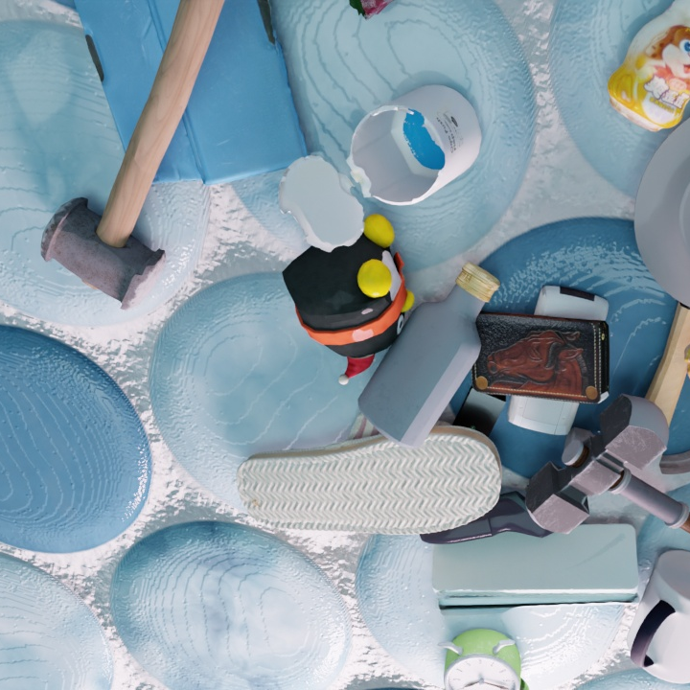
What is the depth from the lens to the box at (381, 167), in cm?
66.1
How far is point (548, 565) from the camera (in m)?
0.826
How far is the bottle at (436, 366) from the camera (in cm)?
75.7
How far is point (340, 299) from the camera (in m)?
0.697
